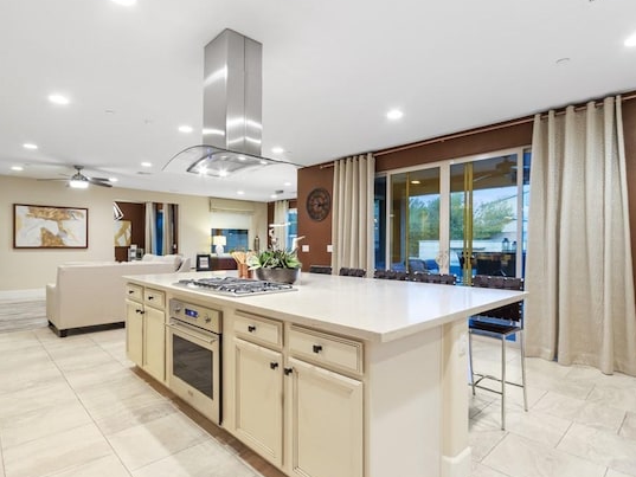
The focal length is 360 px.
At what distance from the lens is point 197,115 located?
385 cm

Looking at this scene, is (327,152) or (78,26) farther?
(327,152)

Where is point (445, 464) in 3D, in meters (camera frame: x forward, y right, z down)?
(1.73, 0.60, 1.06)

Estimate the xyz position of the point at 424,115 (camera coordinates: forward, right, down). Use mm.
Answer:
(3969, 1151, -1340)

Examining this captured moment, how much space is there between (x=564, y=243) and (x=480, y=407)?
1.99m

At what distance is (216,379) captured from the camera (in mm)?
2048

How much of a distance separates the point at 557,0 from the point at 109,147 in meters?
5.28

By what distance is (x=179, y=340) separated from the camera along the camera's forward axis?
239 centimetres

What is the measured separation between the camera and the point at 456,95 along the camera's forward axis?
3.43 metres

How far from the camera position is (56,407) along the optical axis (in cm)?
248

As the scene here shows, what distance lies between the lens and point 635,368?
10.9 ft

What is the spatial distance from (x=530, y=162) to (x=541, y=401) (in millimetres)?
2613

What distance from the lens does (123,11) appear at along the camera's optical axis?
6.80 feet

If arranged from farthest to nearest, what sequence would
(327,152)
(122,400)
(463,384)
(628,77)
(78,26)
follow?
(327,152) → (628,77) → (122,400) → (78,26) → (463,384)

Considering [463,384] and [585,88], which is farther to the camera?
[585,88]

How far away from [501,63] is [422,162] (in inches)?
91.4

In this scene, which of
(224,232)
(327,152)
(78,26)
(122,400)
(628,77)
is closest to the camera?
(78,26)

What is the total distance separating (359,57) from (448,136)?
251 centimetres

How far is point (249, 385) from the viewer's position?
1834 mm

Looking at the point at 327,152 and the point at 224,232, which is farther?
the point at 224,232

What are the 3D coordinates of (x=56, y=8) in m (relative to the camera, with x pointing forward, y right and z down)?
(2.04, -1.54, -1.35)

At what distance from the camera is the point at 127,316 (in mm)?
3195

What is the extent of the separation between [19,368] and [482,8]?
15.1 ft
